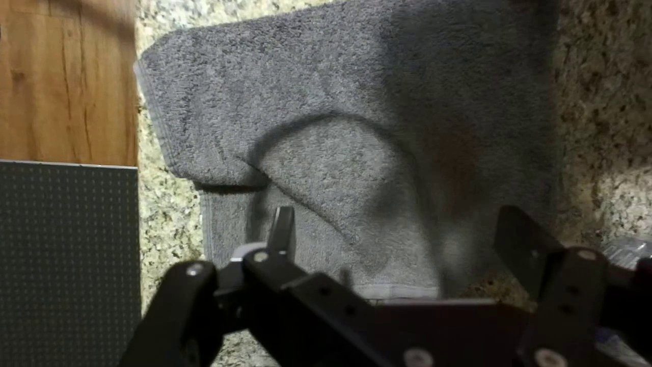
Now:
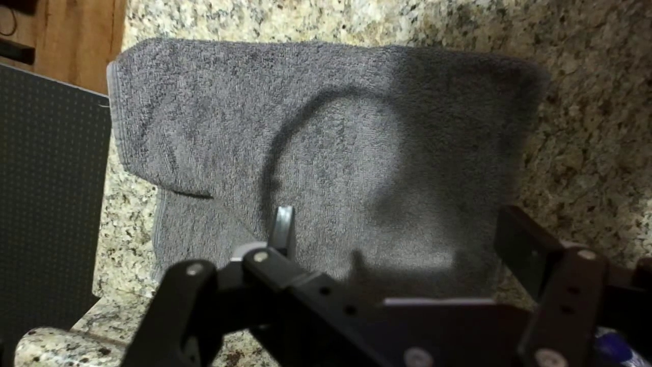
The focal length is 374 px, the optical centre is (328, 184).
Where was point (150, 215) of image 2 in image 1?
[195, 227]
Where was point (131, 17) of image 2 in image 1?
[144, 17]
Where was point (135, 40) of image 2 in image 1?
[151, 40]
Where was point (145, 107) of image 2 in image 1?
[182, 100]
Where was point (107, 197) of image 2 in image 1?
[145, 219]
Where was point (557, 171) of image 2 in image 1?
[584, 79]
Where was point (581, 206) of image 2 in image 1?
[613, 109]
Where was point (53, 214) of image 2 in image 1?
[36, 305]
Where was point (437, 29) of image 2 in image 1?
out of view
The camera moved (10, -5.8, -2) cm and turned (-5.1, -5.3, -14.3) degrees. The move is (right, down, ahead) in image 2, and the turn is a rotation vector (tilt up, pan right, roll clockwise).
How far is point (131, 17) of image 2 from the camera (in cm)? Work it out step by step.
Match in image 1: (144, 17)
Lens distortion: small
With the camera's turn undone = (144, 17) rotated by (5.1, 5.3, 14.3) degrees = (228, -55)
Parallax in x = 228 - 131 = 97 px
Pixels from centre = 228 - 328 = -100 px
Depth = (focal length * move right - pixels from centre * move ahead) / parallax = (374 * 10 - (-100) * (-2)) / 97 = (3740 - 200) / 97 = 3540 / 97 = 36.5 cm
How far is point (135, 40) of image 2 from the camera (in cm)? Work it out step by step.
Match in image 1: (151, 40)
Lens distortion: small
With the camera's turn undone = (151, 40) rotated by (5.1, 5.3, 14.3) degrees = (230, -30)
Parallax in x = 230 - 135 = 95 px
Pixels from centre = 230 - 328 = -98 px
Depth = (focal length * move right - pixels from centre * move ahead) / parallax = (374 * 10 - (-98) * (-2)) / 95 = (3740 - 196) / 95 = 3544 / 95 = 37.3 cm
